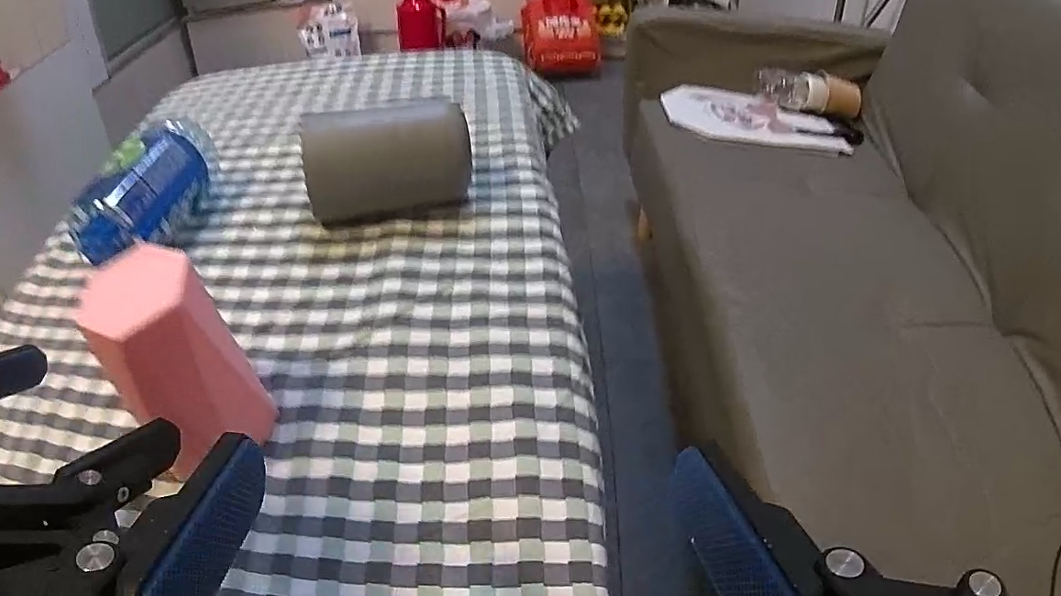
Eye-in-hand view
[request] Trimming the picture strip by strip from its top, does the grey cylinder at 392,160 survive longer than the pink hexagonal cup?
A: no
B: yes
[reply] A
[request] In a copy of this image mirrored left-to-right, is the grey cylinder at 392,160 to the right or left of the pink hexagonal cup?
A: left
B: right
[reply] A
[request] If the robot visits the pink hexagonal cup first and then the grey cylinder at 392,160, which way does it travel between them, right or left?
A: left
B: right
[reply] B
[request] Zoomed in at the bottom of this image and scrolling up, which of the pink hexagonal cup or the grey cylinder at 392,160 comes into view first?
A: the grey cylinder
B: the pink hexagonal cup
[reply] B
